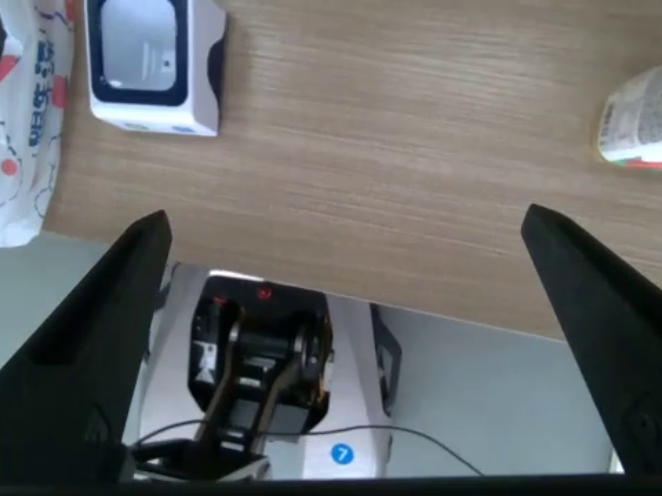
pixel [14, 59] camera depth = 35.4 cm
distance camera to pixel [99, 236] = 40.5 cm
3D dist pixel [509, 188] to pixel [14, 59] = 41.3 cm
pixel [509, 188] distance from lens = 35.1 cm
pixel [632, 142] vs pixel [195, 234] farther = pixel [195, 234]
pixel [302, 219] vs pixel [55, 247] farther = pixel [55, 247]
pixel [302, 219] ↔ pixel [632, 142] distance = 23.4 cm
